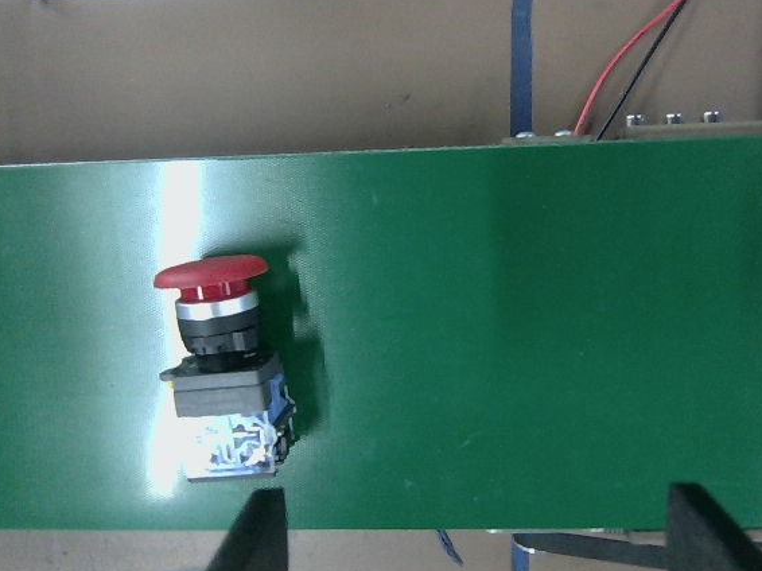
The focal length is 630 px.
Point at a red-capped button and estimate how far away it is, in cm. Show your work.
Location: (216, 278)
Endpoints: (154, 284), (257, 275)
Span in pixels = √((257 − 154)² + (284 − 275)²) = 103 px
Physical span ≈ 3.7 cm
Distance from the camera = focal length × physical span / span in pixels = 630 × 3.7 / 103 = 22.6 cm
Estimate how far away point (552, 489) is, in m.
0.246
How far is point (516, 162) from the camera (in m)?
0.235
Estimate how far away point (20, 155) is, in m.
0.315
